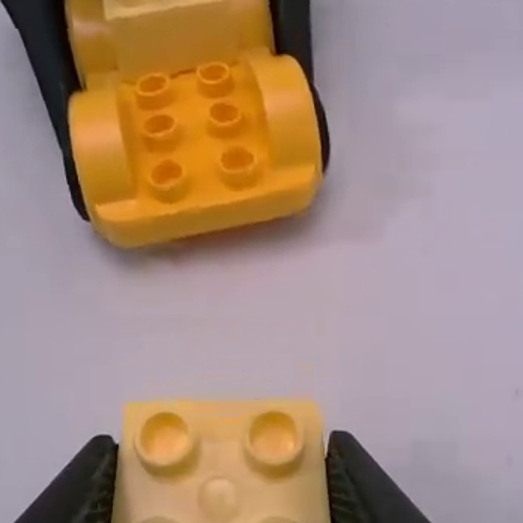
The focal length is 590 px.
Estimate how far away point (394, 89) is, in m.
0.180
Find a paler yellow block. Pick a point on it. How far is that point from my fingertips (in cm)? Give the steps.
Where the fingertips would meet: pixel (224, 468), depth ≈ 9.5 cm
Paler yellow block: pixel (220, 522), depth ≈ 8.7 cm
Forward = object depth - fingertip depth = 8.7 - 9.5 = -0.8 cm
Right of the fingertips ≈ -0.1 cm
Down from the fingertips ≈ 0.5 cm
Straight-line distance = sqrt(forward^2 + right^2 + down^2) = sqrt((-0.8)^2 + (-0.1)^2 + 0.5^2) = 0.9 cm
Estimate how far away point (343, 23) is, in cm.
20.3
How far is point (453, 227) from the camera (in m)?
0.148
